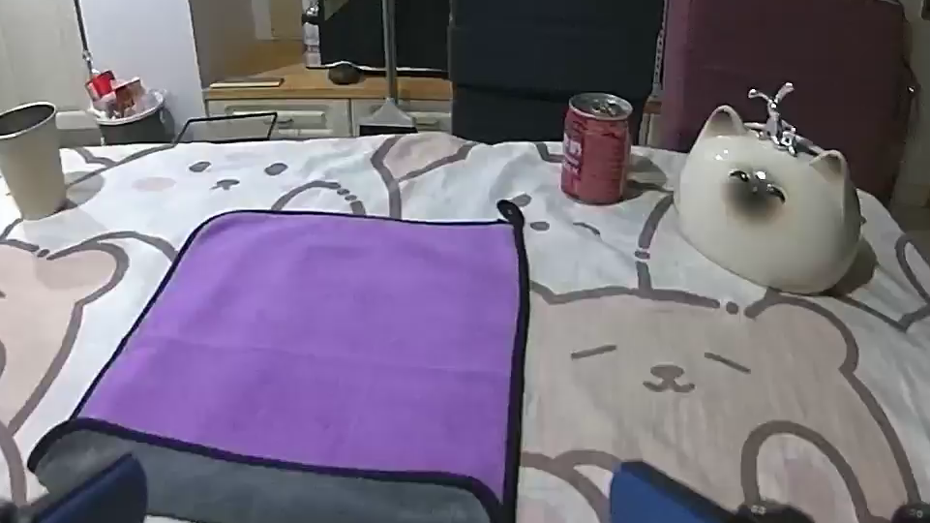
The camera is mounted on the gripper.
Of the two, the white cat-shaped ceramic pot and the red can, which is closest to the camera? The white cat-shaped ceramic pot
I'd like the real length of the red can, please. 10.5 centimeters
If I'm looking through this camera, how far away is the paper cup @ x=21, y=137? 62.1 centimeters
